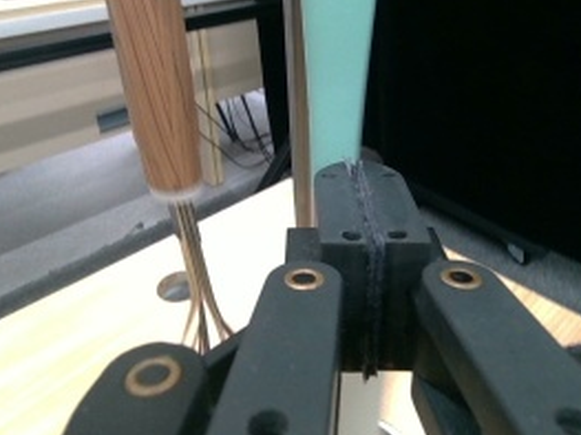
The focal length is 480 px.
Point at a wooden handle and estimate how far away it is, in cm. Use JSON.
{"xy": [151, 54], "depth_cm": 12.1}
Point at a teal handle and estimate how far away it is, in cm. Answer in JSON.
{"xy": [339, 23], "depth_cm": 9.3}
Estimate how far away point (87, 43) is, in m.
1.028
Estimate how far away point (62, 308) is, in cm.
48.4
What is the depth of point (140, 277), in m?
0.524
